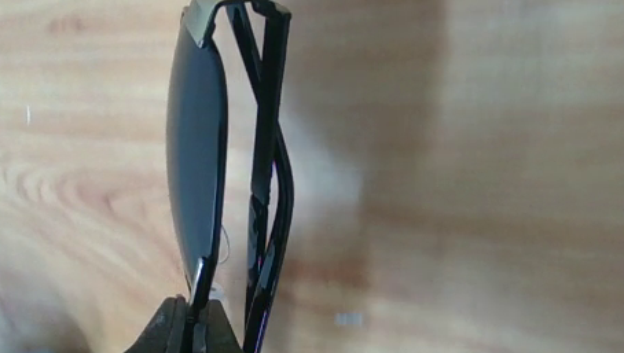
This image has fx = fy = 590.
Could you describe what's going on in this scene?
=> A pair of dark sunglasses with folded arms is seen from a close angle, with dark gripper tips reaching in from the bottom edge. Behind them is a light brown wood-grain surface with soft shadows and a few faint reflections.
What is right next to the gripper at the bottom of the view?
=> The lower end of the dark sunglasses is right at the gripper's tips.
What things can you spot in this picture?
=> I can see a pair of dark sunglasses, the dark tips of a gripper and a wood-grain surface.
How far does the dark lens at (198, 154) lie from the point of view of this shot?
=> 5.1 inches
